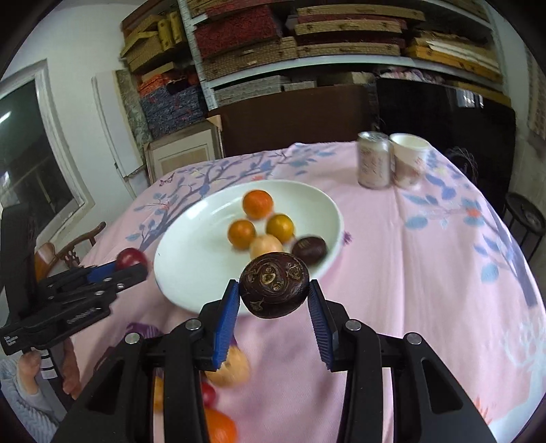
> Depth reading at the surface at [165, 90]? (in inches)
Depth: 42 inches.
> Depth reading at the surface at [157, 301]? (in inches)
Depth: 10 inches.
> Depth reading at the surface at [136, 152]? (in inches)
Depth: 48 inches.
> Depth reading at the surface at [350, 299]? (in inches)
Depth: 8 inches.
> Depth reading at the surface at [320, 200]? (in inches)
Depth: 12 inches.
